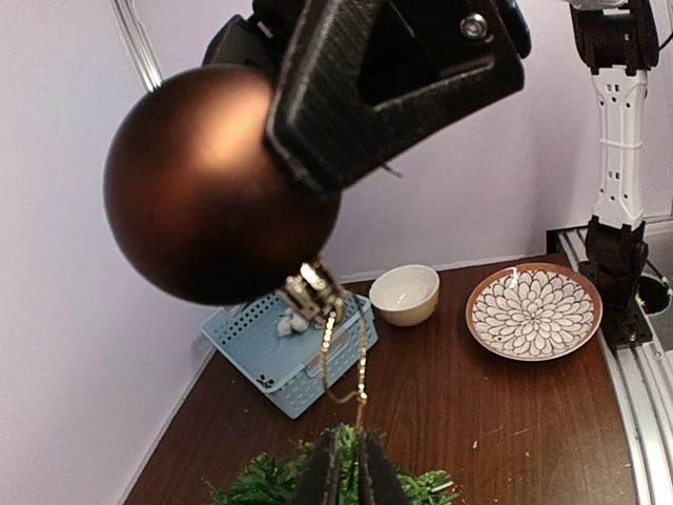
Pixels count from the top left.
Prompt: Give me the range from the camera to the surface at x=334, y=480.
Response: 6.8 centimetres

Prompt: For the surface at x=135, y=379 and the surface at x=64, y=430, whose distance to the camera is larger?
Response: The surface at x=135, y=379

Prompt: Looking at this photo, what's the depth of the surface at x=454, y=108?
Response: 6.9 centimetres

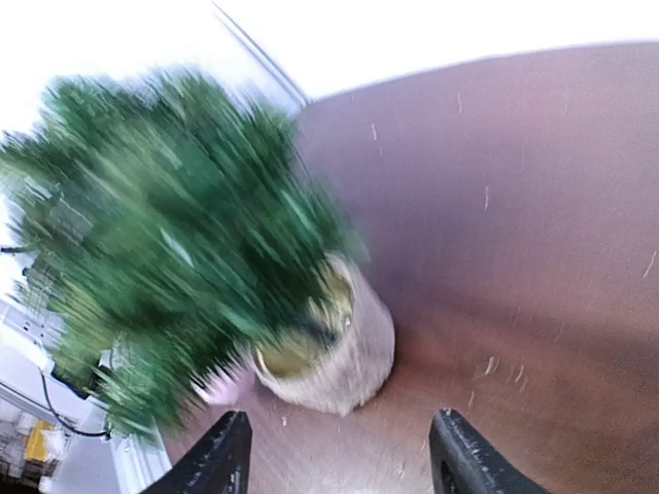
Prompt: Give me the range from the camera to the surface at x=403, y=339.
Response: 26.1 centimetres

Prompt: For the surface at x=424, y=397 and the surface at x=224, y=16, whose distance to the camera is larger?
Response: The surface at x=224, y=16

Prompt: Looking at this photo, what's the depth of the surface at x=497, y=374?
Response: 19.7 centimetres

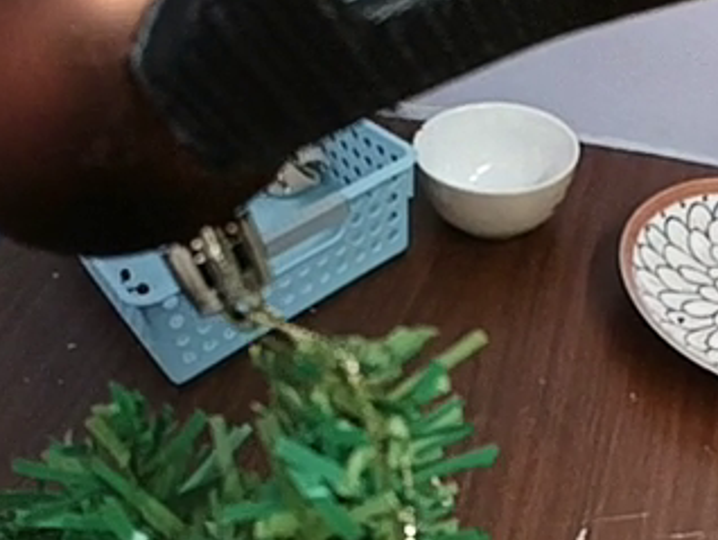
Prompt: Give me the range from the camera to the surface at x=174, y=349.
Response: 44.7 centimetres

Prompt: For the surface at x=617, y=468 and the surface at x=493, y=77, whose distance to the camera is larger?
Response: The surface at x=493, y=77

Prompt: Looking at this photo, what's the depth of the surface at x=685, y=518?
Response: 35.9 centimetres

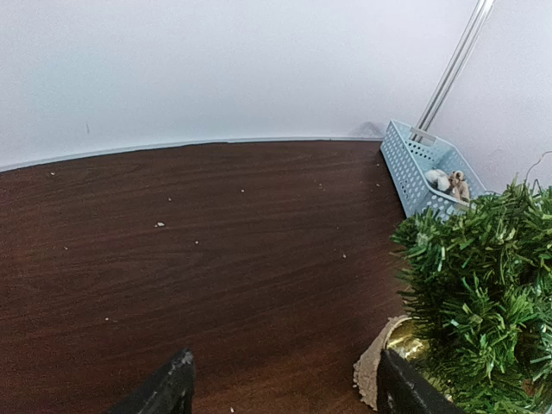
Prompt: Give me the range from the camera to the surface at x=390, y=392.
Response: 7.7 centimetres

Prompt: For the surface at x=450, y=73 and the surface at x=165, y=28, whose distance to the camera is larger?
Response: The surface at x=450, y=73

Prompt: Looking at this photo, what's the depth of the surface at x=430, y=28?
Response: 55.6 centimetres

